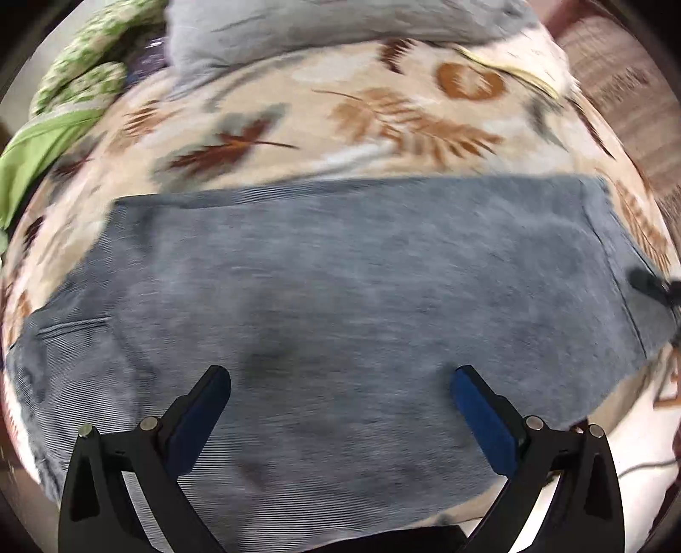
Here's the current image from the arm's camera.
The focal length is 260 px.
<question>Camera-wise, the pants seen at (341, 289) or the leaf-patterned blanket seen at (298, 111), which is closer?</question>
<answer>the pants</answer>
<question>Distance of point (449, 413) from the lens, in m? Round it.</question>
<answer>0.11 m</answer>
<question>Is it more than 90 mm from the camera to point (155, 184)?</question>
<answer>yes</answer>
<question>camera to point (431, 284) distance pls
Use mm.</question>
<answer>139 mm</answer>
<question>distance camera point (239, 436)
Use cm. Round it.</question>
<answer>11 cm</answer>
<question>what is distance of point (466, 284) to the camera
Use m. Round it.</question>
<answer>0.14 m</answer>
